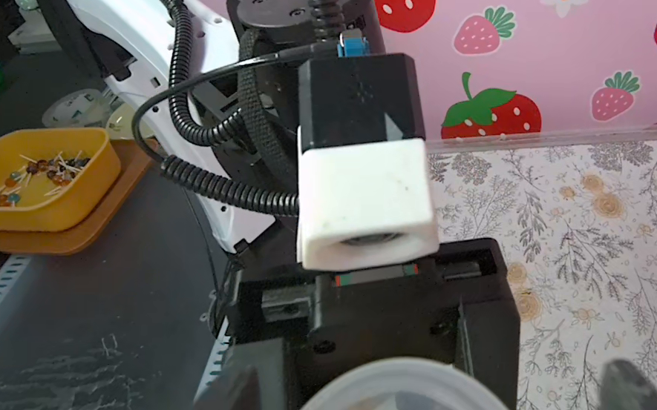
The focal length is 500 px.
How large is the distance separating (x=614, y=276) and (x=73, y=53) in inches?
23.39

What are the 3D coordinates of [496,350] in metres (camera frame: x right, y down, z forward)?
(0.057, 0.045, 0.169)

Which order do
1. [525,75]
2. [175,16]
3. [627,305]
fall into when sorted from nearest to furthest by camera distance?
[175,16] → [627,305] → [525,75]

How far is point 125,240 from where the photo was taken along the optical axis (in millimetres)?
818

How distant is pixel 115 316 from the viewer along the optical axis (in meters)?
0.735

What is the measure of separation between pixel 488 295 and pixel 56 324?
705 millimetres

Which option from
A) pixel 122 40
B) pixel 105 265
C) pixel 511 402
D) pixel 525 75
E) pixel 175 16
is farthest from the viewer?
pixel 105 265

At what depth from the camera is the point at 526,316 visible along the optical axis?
1.875ft

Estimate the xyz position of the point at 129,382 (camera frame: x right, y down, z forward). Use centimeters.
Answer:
(-21.8, 18.1, 66.8)

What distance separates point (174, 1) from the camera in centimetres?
31.8

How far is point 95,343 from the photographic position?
0.717 metres

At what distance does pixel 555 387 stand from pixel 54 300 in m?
0.653

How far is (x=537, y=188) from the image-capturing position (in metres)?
0.674

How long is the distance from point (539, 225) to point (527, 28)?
262mm

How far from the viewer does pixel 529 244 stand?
626mm

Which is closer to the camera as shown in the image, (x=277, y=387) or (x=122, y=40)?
(x=277, y=387)

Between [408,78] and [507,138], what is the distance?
2.317 feet

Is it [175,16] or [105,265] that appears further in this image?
[105,265]

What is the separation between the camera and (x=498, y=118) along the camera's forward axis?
30.81 inches

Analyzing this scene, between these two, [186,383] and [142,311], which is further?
[142,311]

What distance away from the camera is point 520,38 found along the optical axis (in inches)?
26.32

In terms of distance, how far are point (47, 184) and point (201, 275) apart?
37.7 cm

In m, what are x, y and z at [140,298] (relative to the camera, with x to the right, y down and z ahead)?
(-0.235, 0.105, 0.742)
